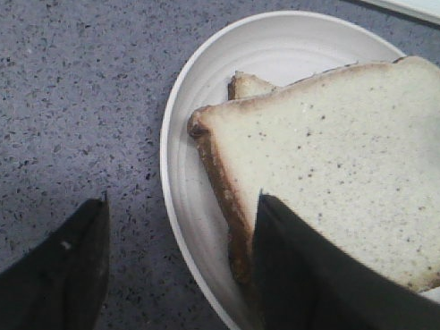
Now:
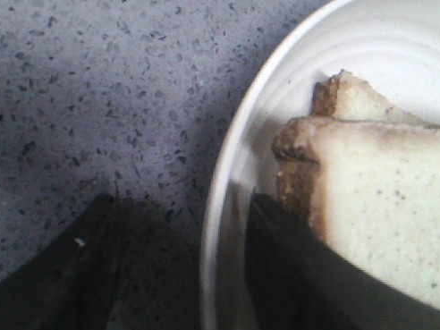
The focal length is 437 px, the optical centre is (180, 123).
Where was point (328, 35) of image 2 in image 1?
[226, 54]
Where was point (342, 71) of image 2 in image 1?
[237, 71]
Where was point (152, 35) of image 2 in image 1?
[118, 76]
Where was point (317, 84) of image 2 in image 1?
[228, 85]
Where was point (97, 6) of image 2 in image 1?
[83, 66]
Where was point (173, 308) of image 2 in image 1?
[162, 231]
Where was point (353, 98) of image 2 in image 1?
[249, 87]
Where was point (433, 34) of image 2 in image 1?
[303, 41]
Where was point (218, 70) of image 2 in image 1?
[164, 89]
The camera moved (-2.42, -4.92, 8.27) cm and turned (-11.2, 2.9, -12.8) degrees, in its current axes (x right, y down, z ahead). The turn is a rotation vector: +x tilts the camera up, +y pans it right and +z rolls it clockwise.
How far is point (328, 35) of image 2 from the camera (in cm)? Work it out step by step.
In image 1: (226, 54)
Lens distortion: small
With the camera's turn undone = (226, 54) rotated by (11.2, -2.9, 12.8) degrees = (230, -26)
Parallax in x = 230 - 328 = -98 px
Pixels from centre = 230 - 180 = 50 px
Depth = (focal length · move right - pixels from centre · move ahead) / parallax = (437 · (-2.42) - 50 · 8.27) / (-98) = (-1057.54 - 413.5) / (-98) = -1471.04 / (-98) = 15.0 cm
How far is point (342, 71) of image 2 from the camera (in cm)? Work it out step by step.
In image 1: (237, 71)
Lens distortion: small
With the camera's turn undone = (237, 71) rotated by (11.2, -2.9, 12.8) degrees = (237, -5)
Parallax in x = 237 - 342 = -105 px
Pixels from centre = 237 - 180 = 57 px
Depth = (focal length · move right - pixels from centre · move ahead) / parallax = (437 · (-2.42) - 57 · 8.27) / (-105) = (-1057.54 - 471.39) / (-105) = -1528.93 / (-105) = 14.6 cm
